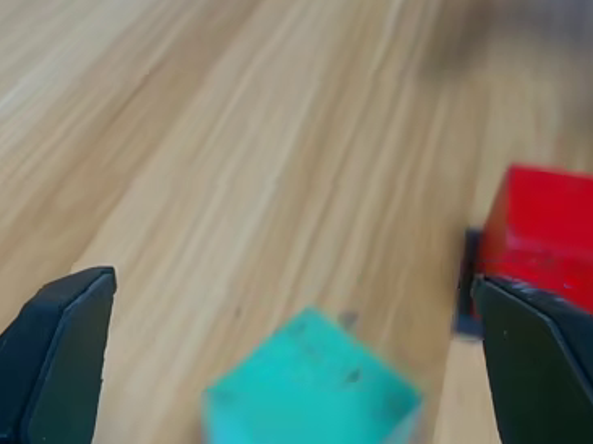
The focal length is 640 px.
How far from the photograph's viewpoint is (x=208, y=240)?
24.8 centimetres

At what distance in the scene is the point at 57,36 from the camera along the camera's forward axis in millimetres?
362

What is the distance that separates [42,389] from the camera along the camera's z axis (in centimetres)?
8.0

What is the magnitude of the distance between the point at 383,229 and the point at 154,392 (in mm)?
111

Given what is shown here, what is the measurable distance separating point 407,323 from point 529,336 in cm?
11.9

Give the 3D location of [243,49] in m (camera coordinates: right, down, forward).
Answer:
(-0.029, -0.094, 0.356)

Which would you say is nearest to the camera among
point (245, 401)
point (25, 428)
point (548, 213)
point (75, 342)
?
point (25, 428)

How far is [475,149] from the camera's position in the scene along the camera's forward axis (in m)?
0.296

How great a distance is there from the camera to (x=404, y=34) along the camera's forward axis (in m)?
0.372

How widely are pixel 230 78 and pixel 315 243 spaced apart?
4.90 inches

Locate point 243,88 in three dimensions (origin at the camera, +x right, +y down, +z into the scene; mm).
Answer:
(-27, -67, 328)

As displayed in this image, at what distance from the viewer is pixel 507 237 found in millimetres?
201

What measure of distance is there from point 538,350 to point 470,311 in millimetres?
129

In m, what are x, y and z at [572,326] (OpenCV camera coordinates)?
(0.042, 0.016, 0.099)

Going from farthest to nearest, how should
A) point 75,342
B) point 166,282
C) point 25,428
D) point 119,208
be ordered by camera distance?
point 119,208, point 166,282, point 75,342, point 25,428

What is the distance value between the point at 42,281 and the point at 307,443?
130 millimetres

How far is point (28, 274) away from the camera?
0.231 meters

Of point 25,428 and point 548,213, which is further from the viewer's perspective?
point 548,213

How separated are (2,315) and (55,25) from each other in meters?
0.217

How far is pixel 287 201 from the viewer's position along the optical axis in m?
0.266

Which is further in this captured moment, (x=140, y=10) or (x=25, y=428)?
(x=140, y=10)

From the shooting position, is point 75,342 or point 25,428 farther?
point 75,342

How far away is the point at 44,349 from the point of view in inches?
3.43
